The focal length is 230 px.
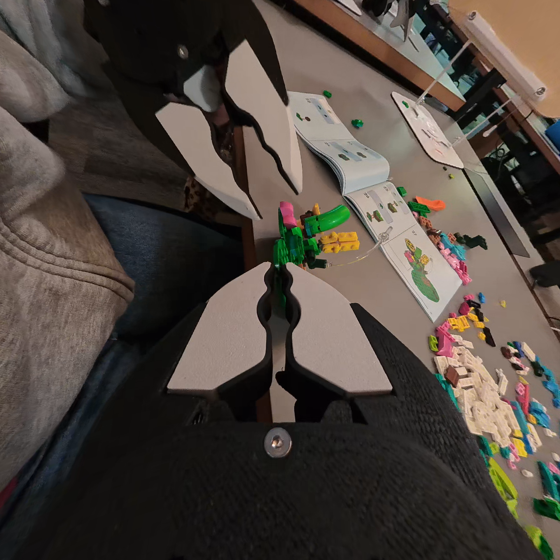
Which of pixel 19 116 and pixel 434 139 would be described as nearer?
pixel 19 116

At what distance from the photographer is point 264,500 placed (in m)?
0.042

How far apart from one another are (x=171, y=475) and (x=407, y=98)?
0.844 metres

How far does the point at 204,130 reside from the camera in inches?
6.01

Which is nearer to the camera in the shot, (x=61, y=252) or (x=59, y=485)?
(x=61, y=252)

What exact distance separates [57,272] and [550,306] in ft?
2.525

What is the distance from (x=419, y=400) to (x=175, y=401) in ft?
0.209

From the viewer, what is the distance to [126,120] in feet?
3.497

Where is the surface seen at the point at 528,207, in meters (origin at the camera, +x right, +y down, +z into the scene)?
(1.630, -0.473, 1.538)

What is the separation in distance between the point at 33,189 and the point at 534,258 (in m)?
0.865

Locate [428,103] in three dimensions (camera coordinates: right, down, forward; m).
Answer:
(0.444, -0.526, 0.701)

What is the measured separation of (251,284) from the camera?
0.348 ft

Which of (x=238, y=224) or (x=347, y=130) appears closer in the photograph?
(x=347, y=130)

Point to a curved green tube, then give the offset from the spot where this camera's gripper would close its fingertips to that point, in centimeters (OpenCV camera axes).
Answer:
[333,216], offset (4.6, -4.6, 5.7)

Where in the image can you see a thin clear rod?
(369, 253)

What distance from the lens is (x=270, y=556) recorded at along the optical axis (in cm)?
3.7

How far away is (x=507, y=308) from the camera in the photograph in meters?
0.391

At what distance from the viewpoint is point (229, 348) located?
0.248 ft

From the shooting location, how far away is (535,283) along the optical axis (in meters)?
0.472
